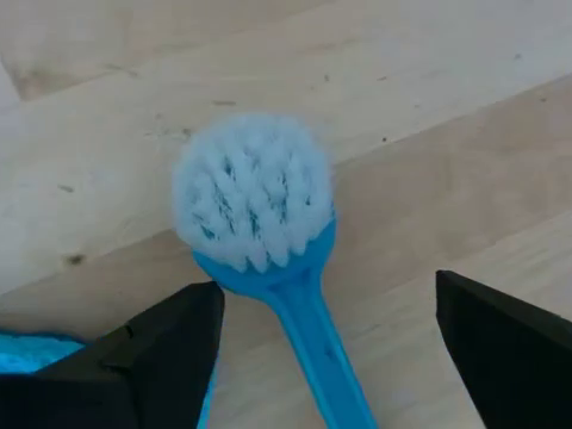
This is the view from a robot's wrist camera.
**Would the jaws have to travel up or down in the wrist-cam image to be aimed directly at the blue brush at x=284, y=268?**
Up.

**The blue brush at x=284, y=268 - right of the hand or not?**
Nope.

